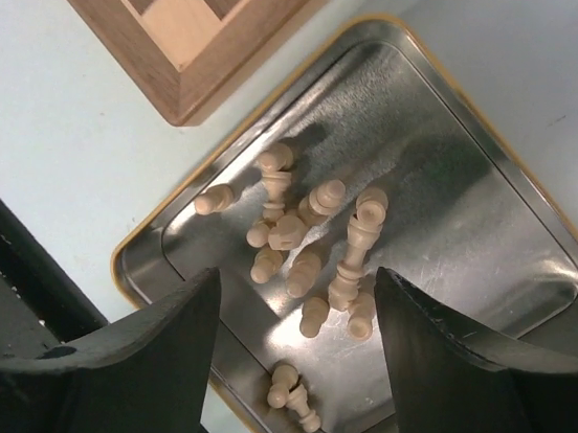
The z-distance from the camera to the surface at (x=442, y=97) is 20.5 centimetres.
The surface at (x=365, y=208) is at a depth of 19.6 centimetres.
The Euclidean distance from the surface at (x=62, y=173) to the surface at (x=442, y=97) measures 23.4 centimetres.
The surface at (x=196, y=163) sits 24.6 centimetres from the camera.
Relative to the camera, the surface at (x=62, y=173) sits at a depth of 26.7 centimetres.
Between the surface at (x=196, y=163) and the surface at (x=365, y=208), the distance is 10.8 centimetres.
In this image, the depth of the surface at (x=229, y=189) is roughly 23.8 centimetres.
